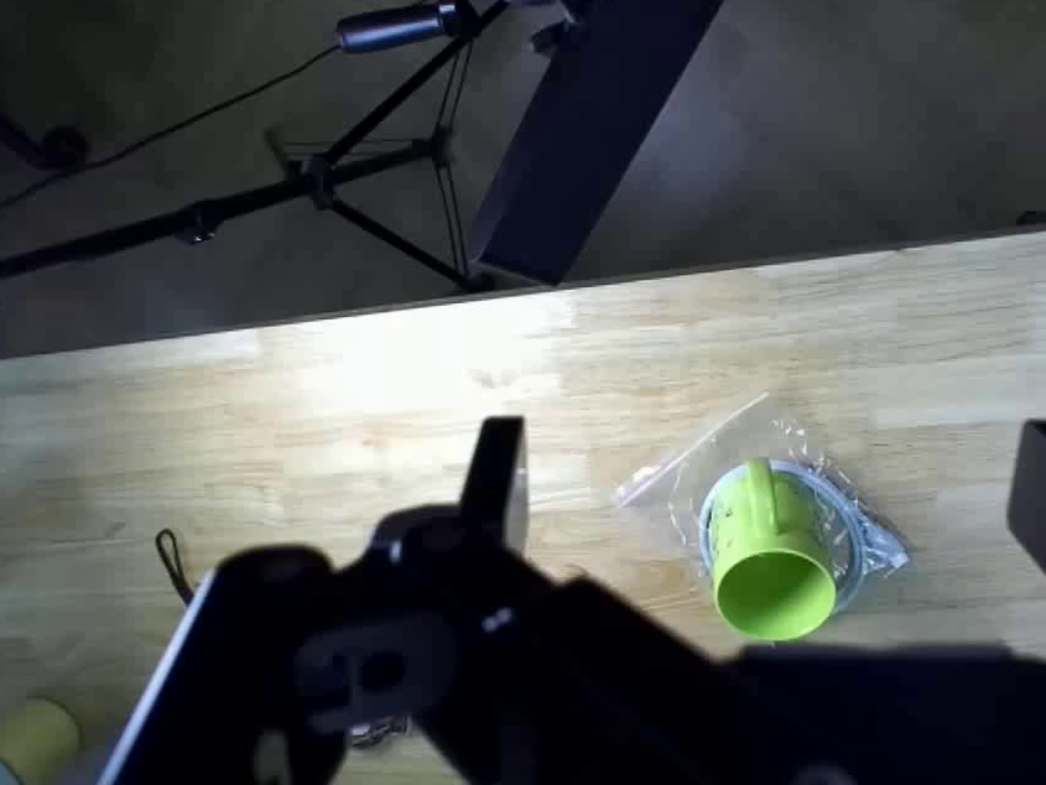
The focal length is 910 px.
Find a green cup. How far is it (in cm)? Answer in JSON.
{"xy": [774, 582], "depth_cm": 70.4}
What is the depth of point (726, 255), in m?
1.40
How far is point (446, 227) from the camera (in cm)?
144.5
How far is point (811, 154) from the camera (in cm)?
133.2
